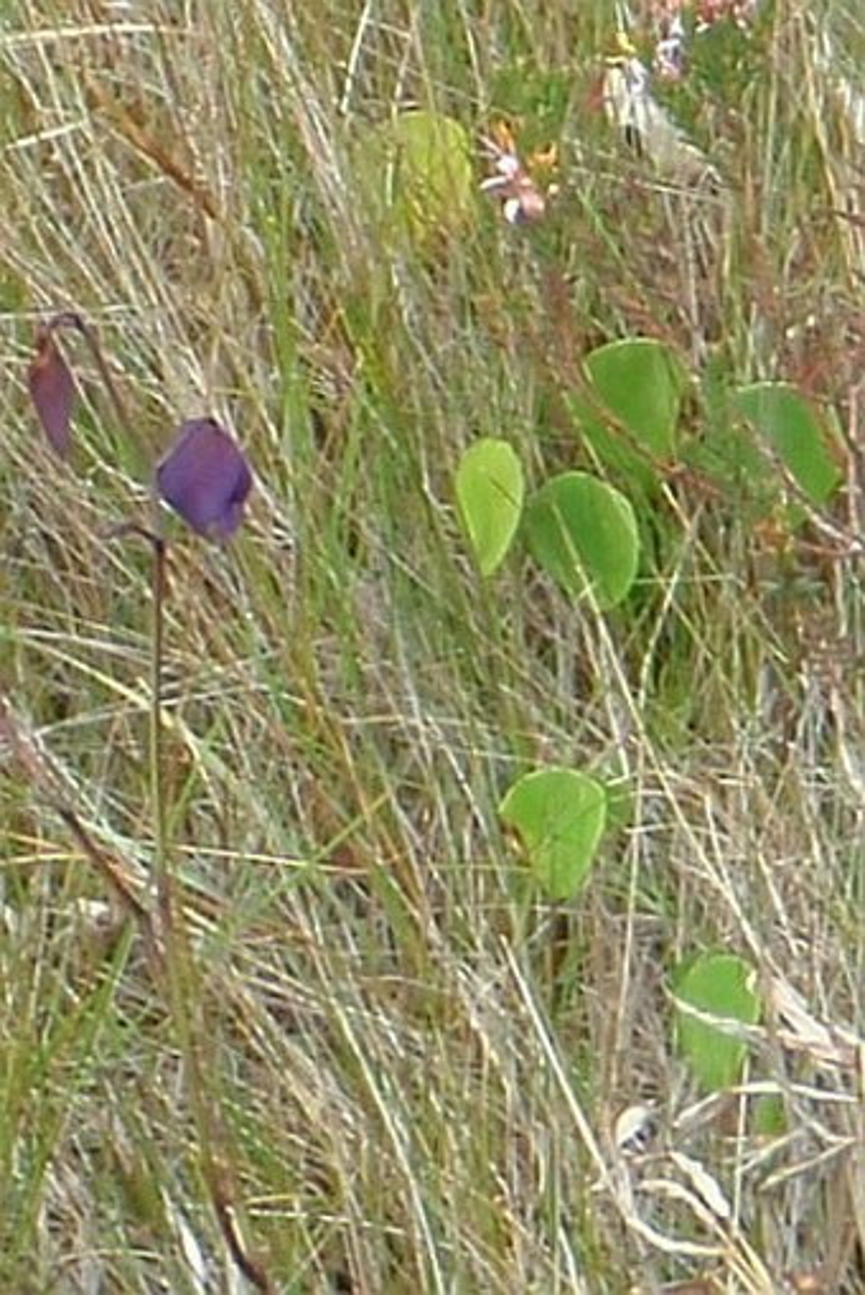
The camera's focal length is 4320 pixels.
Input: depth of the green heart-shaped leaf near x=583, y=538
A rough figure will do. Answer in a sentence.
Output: In camera coordinates, the green heart-shaped leaf near x=583, y=538 has a depth of 6 feet.
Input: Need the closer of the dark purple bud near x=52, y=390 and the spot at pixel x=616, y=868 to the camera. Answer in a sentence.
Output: Of the dark purple bud near x=52, y=390 and the spot at pixel x=616, y=868, the lower depth value goes to the dark purple bud near x=52, y=390.
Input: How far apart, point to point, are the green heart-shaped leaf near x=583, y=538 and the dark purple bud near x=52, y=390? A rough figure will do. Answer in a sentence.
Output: In the real scene, the green heart-shaped leaf near x=583, y=538 and the dark purple bud near x=52, y=390 are separated by 1 foot, point to point.
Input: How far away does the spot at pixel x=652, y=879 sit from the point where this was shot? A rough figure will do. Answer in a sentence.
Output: The distance between the camera and the spot at pixel x=652, y=879 comes out to 5 feet.
